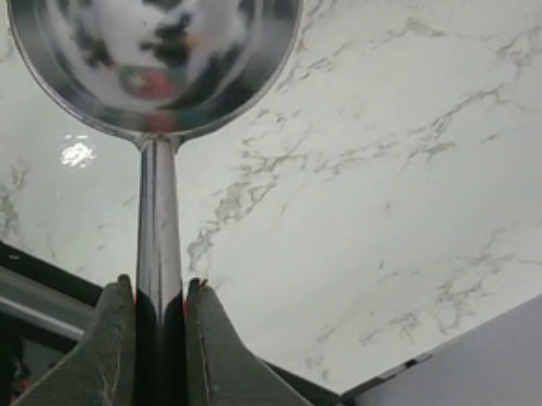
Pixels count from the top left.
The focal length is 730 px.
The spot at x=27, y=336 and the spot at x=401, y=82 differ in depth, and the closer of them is the spot at x=401, y=82.
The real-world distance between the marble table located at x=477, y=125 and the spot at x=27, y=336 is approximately 25 centimeters.
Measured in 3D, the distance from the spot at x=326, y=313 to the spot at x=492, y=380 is 15 centimeters.
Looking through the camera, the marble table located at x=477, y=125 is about 32 centimeters away.
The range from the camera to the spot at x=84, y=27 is 12 centimeters.
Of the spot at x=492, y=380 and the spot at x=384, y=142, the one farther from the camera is the spot at x=492, y=380.
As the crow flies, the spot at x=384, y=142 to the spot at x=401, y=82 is 3 centimeters.
